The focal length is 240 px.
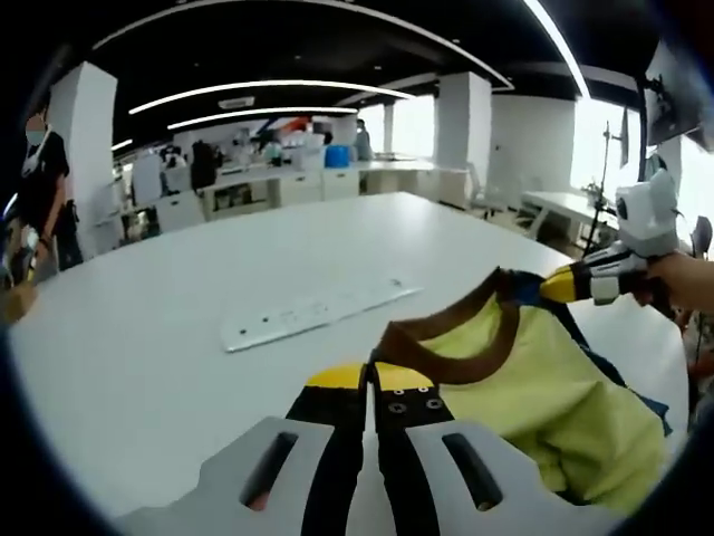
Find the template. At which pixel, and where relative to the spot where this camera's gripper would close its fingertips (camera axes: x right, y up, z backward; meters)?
[312,315], offset (-0.067, -0.015, -0.169)

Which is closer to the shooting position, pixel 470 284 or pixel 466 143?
pixel 470 284

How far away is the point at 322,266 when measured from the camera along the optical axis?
0.408 meters

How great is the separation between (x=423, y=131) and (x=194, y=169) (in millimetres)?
4359

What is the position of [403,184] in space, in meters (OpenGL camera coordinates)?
(0.441, 0.961, -2.748)

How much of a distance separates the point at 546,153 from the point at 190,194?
4857mm

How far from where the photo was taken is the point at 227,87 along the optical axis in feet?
9.683

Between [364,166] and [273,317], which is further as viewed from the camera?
[364,166]

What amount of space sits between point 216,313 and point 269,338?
0.349ft

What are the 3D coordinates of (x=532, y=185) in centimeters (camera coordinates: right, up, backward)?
(179.4, 84.5, -200.6)

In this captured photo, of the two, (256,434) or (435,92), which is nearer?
(256,434)

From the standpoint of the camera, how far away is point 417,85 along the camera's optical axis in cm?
383.0

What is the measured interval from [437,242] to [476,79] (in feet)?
13.468

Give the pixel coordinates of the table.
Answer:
(134, 369)

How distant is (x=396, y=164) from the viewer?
2.850 m

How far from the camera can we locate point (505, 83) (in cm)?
274.2

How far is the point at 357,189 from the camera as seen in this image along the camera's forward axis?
7.419ft

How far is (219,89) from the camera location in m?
2.924

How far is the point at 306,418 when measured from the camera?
6.5 cm

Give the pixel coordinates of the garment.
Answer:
[536,385]
